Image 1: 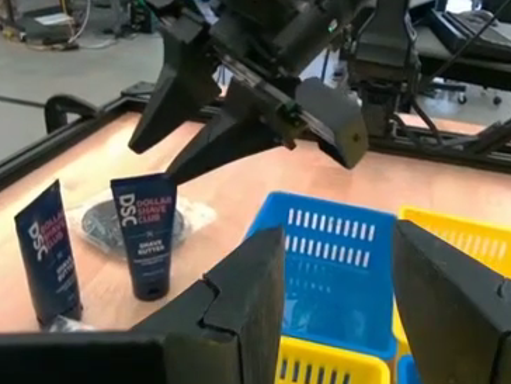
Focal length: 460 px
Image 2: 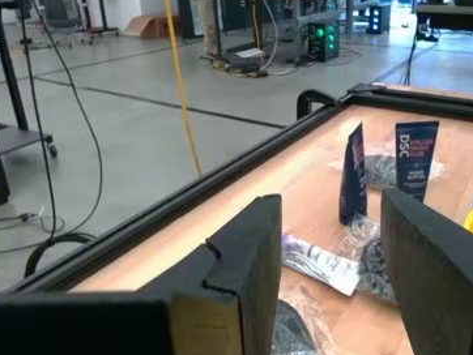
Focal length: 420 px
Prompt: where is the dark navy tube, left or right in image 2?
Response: Right

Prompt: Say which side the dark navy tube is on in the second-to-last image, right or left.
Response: Left

